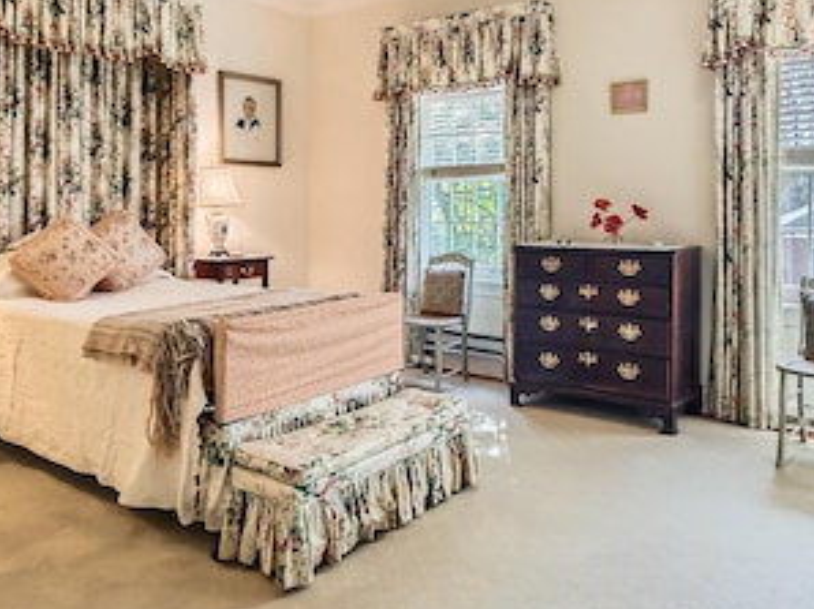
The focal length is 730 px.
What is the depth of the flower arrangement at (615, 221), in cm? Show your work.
Endpoints: (589, 217), (649, 217)
True size ≈ 37.7 cm
Size in the image = 649 − 589 = 60 px
Depth = focal length × true size / size in the image = 730 × 37.7 / 60 = 458.7 cm
